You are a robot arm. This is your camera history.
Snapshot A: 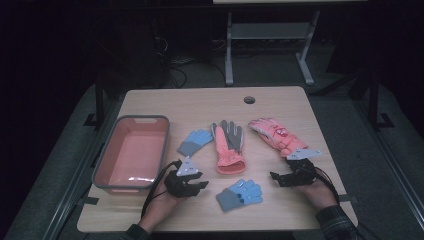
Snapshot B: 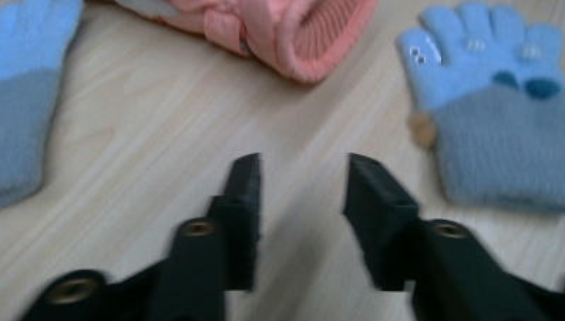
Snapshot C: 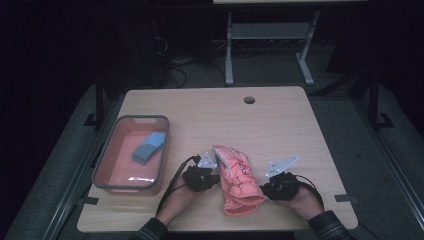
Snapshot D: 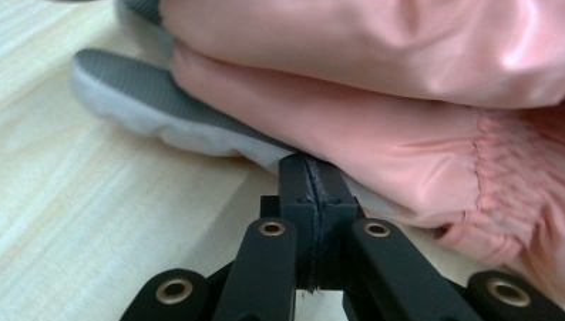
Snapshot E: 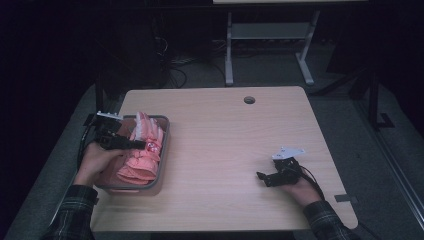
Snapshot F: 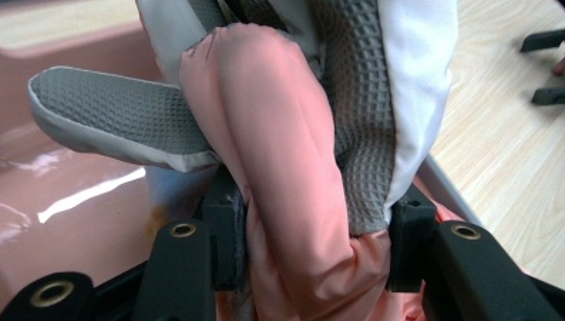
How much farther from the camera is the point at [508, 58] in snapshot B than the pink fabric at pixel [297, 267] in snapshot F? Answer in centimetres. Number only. 8.8
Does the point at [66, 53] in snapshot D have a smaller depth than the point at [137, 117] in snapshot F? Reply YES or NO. NO
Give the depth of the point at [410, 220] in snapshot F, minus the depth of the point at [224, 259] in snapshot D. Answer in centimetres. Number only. -3.5
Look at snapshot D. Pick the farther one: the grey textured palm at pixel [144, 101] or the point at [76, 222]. point at [76, 222]
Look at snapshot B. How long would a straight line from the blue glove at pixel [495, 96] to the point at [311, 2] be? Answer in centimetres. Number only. 9.6
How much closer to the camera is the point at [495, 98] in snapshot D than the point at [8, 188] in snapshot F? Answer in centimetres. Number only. 7.2
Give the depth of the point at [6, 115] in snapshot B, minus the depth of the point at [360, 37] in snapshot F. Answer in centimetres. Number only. 7.2
